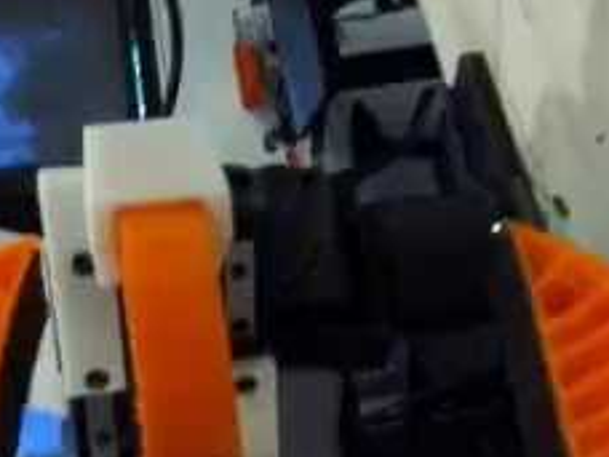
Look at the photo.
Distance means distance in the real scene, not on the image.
Q: What's the straight distance from the spot at <41, 150> over to the spot at <260, 452>?
A: About 2.663 meters
Q: What's the straight distance from the spot at <255, 418> over to the spot at <78, 394>?
A: About 0.056 meters
Q: What's the straight distance from the spot at <57, 57> over to the spot at <335, 295>?
A: About 2.677 meters
Q: depth of the spot at <255, 418>
A: About 0.311 meters
Q: the spot at <78, 394> further than 0.2 meters from cam
A: Yes
Q: Determine whether the spot at <335, 295> or the spot at <57, 57> is closer to the camera.
A: The spot at <335, 295>
Q: What's the distance to the spot at <41, 150> from the camera position?
A: About 2.849 meters
